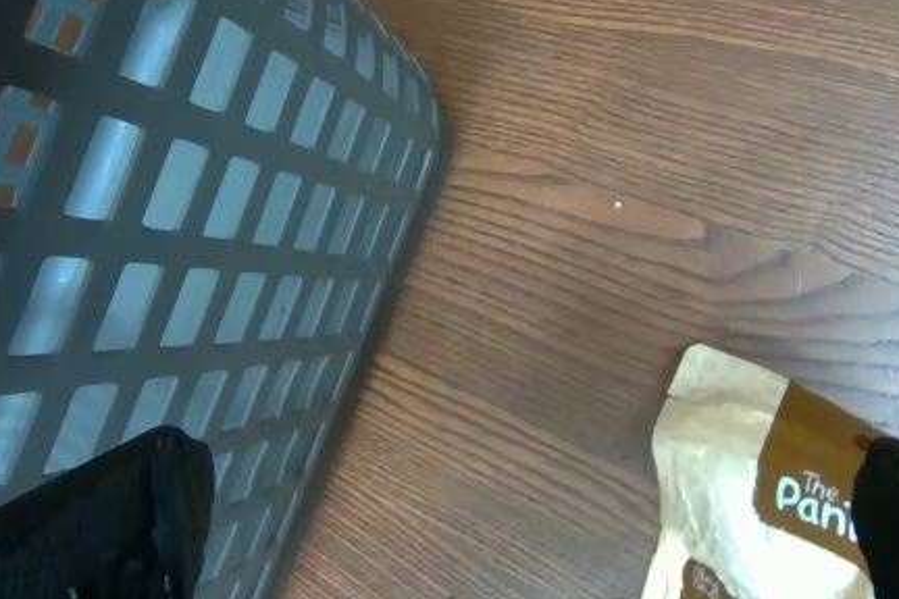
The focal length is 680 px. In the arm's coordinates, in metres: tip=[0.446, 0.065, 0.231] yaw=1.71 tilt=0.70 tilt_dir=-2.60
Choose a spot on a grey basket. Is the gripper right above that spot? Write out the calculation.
Grey basket: at (152, 136)
Spot straight below the gripper: (678, 393)
Gap right in the image ≈ -0.112 m
Gap up in the image ≈ 0.071 m
Image right, in the arm's axes = (cos(yaw), sin(yaw)) = (cos(1.71), sin(1.71)) = (-0.139, 0.990)
Image up, in the arm's axes = (-sin(yaw), cos(yaw)) = (-0.990, -0.139)
Move = gap right * image right + gap up * image up = -0.112 * (-0.139, 0.990) + 0.071 * (-0.990, -0.139) = (-0.055, -0.121) m
Goal = tip + move = (0.446, 0.065) + (-0.055, -0.121) = (0.391, -0.056) m
Length of the move = sqrt((-0.055)^2 + (-0.121)^2) = 0.133 m
Lined up (within 0.02 m)? 0.133 >= 0.02, so no
